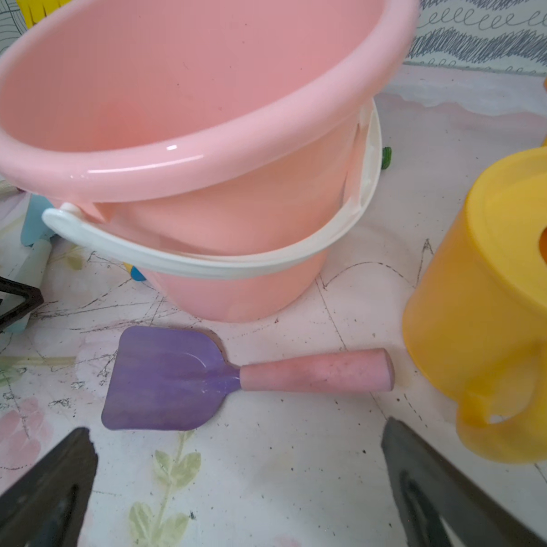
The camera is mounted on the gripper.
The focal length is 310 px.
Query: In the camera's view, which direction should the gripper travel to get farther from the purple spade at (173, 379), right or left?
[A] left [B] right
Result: B
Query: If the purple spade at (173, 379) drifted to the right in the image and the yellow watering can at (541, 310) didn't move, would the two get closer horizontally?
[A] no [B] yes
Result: B
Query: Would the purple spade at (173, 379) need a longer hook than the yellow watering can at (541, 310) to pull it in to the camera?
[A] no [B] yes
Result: B
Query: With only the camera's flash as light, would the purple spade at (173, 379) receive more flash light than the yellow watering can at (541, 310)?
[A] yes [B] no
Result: B
